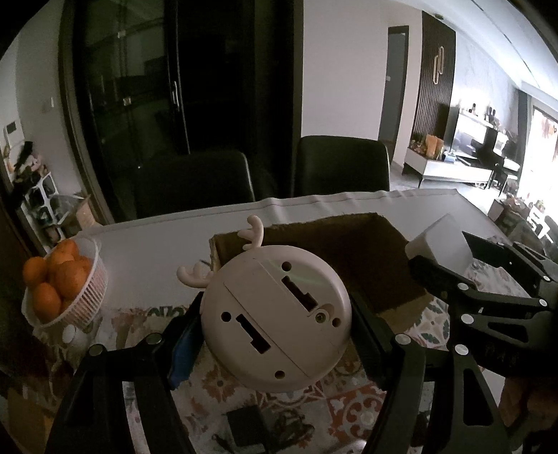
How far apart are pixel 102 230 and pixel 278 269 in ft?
2.172

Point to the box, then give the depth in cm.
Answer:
[316, 222], 27.5 cm

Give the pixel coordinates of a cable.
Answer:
(289,429)

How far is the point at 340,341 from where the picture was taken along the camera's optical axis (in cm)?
8.0

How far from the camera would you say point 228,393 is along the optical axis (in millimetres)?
228

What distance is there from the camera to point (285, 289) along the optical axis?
0.086m

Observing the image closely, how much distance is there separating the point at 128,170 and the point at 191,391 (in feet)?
5.084

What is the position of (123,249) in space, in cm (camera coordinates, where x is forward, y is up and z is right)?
(44.0, -5.0, -37.9)

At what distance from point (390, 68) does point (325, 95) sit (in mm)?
2314

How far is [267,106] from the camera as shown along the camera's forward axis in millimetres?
1330

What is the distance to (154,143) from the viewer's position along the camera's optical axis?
1214mm

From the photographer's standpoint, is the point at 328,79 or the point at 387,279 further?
the point at 328,79

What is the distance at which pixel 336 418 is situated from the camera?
0.198 metres

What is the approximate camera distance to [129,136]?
113.3cm

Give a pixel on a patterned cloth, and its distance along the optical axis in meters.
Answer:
[352, 407], 0.208 meters

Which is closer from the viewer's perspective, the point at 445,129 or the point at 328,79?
the point at 328,79

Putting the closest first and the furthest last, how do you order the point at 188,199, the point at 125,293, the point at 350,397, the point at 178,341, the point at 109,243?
1. the point at 178,341
2. the point at 350,397
3. the point at 125,293
4. the point at 109,243
5. the point at 188,199

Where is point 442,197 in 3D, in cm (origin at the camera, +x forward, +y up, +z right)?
(64.4, 11.7, 60.1)

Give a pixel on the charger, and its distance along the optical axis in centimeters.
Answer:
[441, 242], 11.9 centimeters

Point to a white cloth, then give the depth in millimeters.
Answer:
(155, 246), 453 millimeters

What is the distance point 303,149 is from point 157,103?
3.344 feet

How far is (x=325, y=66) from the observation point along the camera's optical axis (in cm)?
104.1
